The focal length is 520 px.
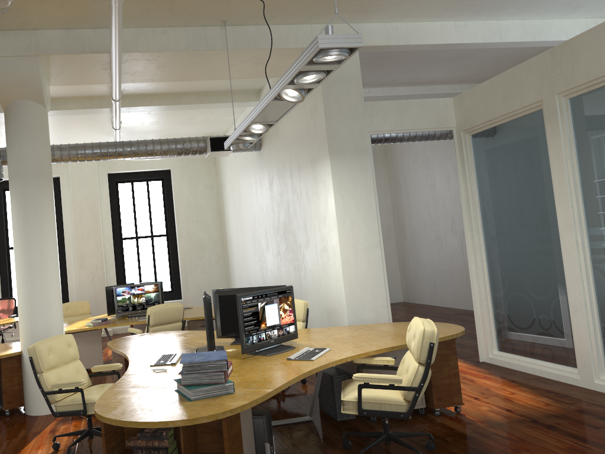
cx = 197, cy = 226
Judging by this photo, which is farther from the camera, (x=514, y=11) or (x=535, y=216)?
(x=514, y=11)

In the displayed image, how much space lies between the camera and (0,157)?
801 cm

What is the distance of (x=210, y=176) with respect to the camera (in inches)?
526

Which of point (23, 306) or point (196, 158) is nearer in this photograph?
point (23, 306)

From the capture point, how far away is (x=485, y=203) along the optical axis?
6.50m

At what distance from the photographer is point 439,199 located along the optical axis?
472 inches

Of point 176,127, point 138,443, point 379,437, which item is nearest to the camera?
point 138,443

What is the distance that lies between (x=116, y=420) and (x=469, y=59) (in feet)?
27.1

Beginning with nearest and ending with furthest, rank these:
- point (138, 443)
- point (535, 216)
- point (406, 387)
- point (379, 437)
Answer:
point (138, 443)
point (406, 387)
point (379, 437)
point (535, 216)

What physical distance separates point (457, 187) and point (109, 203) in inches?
314

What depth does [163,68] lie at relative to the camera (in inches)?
269

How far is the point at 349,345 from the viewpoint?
183 inches

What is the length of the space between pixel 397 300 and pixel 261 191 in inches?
256

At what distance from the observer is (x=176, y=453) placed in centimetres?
337

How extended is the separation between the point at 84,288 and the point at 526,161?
9.44 m

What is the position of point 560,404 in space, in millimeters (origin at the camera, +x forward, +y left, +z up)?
(4807, -3332, -1623)

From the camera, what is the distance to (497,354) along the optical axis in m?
6.43

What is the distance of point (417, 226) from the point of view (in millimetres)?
12955

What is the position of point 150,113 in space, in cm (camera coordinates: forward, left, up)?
(992, 89, 214)

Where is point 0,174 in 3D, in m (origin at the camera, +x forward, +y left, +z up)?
(8.02, 3.01, 0.81)

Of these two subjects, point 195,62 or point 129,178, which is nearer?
point 195,62

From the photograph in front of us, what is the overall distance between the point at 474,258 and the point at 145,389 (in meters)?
4.95

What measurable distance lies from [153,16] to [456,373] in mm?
4887
